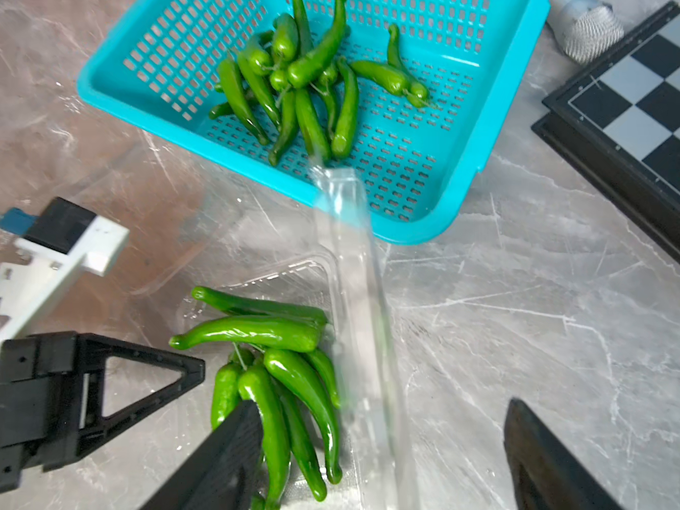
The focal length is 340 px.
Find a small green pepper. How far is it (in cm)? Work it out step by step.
Location: (256, 386)
Opposite edges: (253, 365), (281, 494)
Apparent size = √((281 - 253)² + (494 - 365)²) = 132 px
True size ≈ 8.9 cm
Depth = focal length · true size / apparent size = 340 · 8.9 / 132 = 22.9 cm
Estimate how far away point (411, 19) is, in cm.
36.4
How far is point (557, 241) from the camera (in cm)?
29.4
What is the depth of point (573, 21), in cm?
32.6
